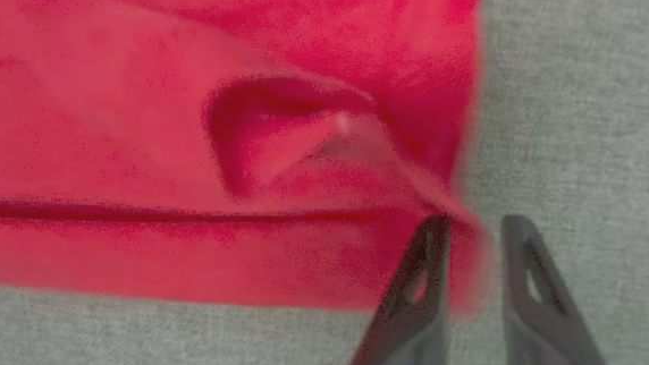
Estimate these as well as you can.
* **lens-to-spot at x=274, y=278 distance:** 13 centimetres
* **straight-line distance the spot at x=403, y=99 to the spot at x=274, y=278:** 5 centimetres
* **the spot at x=84, y=74 range from camera:** 13 centimetres
* **range to the spot at x=480, y=167:** 12 centimetres
* **the spot at x=39, y=213 z distance from camera:** 14 centimetres
